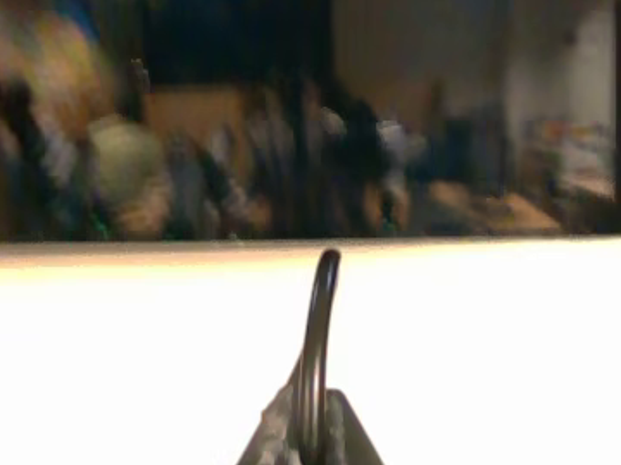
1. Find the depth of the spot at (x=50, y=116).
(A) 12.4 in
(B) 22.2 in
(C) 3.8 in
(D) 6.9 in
B
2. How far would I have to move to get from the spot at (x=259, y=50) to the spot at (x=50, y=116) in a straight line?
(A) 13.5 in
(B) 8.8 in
B
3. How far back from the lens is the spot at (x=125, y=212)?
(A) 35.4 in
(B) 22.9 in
B
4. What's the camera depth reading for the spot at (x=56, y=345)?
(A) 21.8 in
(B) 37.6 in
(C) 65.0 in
A
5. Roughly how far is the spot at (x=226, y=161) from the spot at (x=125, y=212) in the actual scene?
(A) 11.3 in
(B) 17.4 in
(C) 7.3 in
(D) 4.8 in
D
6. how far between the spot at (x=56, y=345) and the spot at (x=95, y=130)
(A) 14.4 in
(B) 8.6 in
B
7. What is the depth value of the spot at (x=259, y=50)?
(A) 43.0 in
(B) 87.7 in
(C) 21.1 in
C
